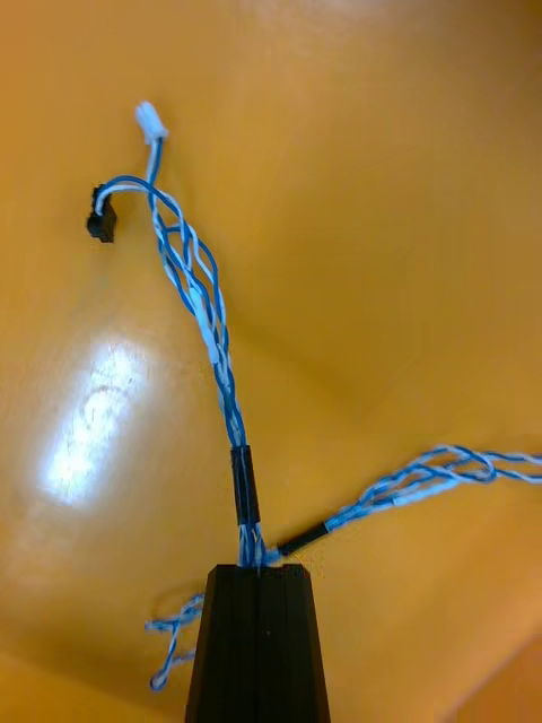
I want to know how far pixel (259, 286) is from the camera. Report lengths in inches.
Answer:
about 5.1 in
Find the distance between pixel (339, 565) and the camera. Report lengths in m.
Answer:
about 0.163 m
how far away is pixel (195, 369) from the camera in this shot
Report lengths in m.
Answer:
about 0.140 m
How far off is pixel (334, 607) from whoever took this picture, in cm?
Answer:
about 17.0 cm
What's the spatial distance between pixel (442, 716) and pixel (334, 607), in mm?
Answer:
about 79 mm
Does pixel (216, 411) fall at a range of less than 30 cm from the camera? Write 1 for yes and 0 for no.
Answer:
1
